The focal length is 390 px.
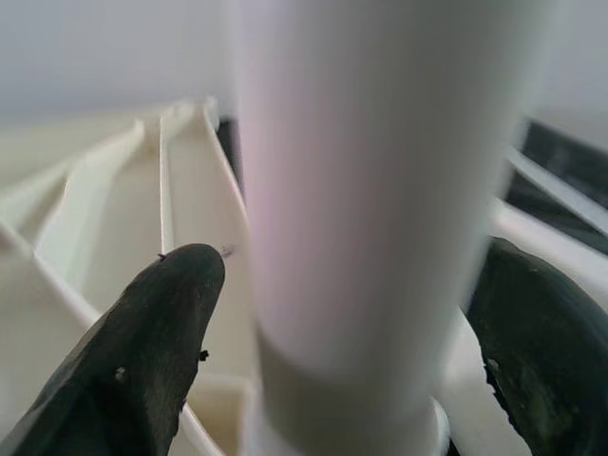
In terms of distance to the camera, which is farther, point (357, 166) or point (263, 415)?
point (263, 415)

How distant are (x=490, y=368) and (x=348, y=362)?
0.032 metres

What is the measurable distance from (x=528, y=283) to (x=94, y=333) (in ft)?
0.257

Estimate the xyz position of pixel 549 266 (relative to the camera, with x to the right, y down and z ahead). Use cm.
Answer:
(4.7, 0.9, 7.2)

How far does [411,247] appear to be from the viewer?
68mm

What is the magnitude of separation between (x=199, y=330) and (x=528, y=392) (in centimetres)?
6.4

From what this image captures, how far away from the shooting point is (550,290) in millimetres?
68

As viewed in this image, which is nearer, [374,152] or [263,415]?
[374,152]

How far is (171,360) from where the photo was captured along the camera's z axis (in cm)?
6.9

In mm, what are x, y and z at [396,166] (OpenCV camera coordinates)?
(15, -9, 61)

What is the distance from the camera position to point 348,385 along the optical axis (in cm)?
7.1

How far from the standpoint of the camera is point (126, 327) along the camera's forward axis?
0.206 ft

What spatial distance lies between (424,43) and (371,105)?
11mm

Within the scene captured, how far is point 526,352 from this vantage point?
70 mm

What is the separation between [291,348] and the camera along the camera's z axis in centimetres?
7.5

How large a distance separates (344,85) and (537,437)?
0.068 m

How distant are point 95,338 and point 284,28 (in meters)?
0.060

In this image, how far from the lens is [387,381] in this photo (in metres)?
0.073

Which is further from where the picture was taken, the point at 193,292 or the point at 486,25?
the point at 193,292

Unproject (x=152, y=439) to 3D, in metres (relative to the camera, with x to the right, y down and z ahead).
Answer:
(-0.025, 0.037, 0.063)

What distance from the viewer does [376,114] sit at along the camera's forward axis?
5.8cm
